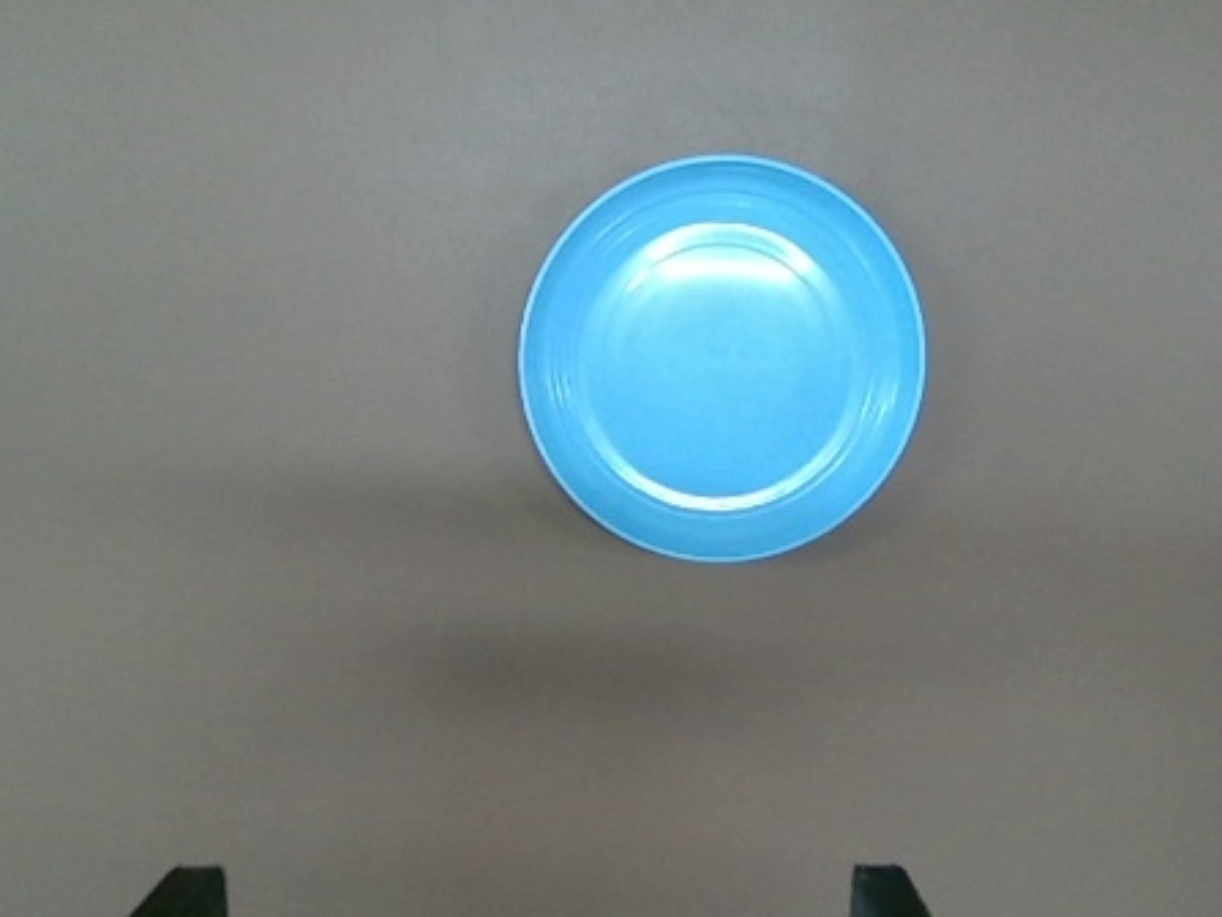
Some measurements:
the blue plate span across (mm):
197
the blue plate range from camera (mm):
532
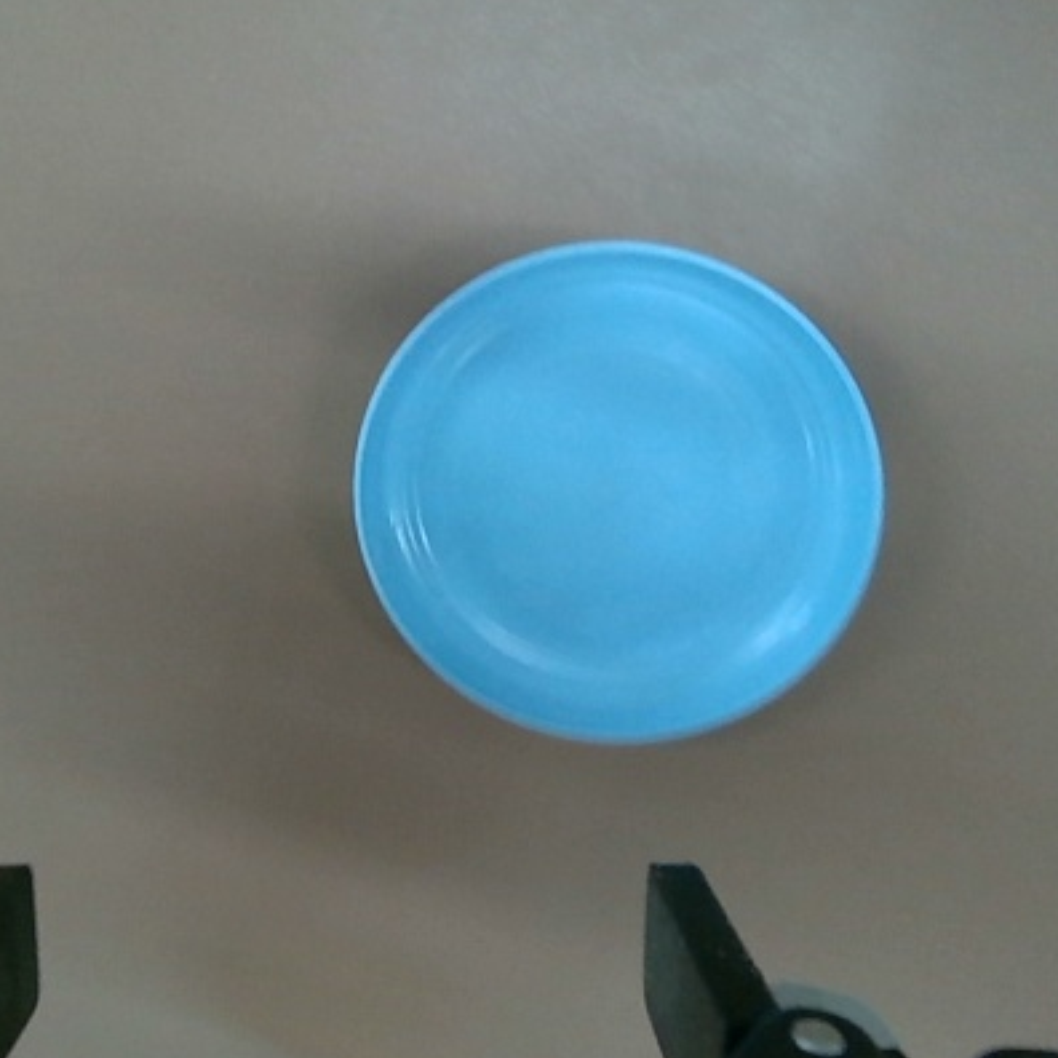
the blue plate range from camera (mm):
407
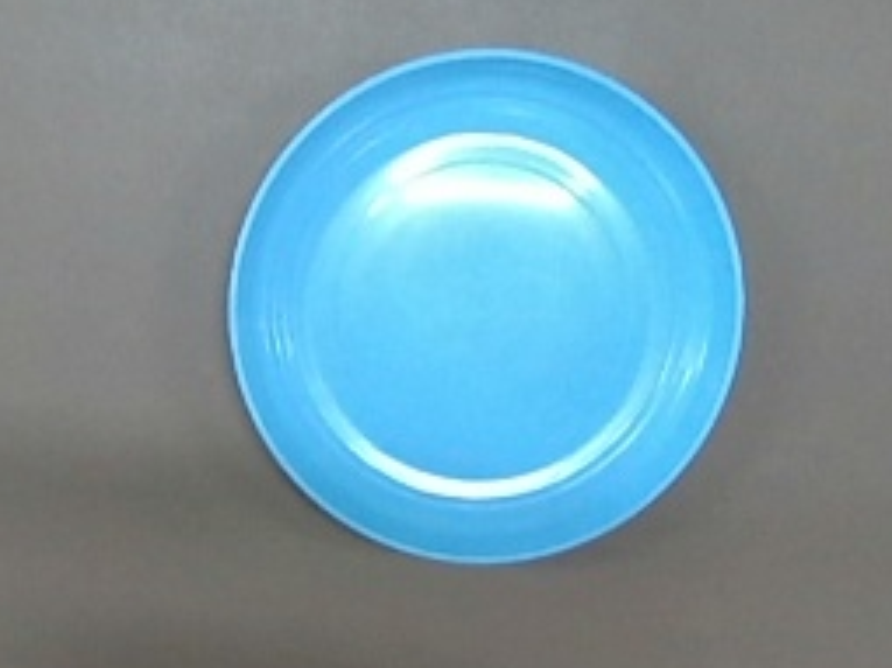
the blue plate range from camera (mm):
538
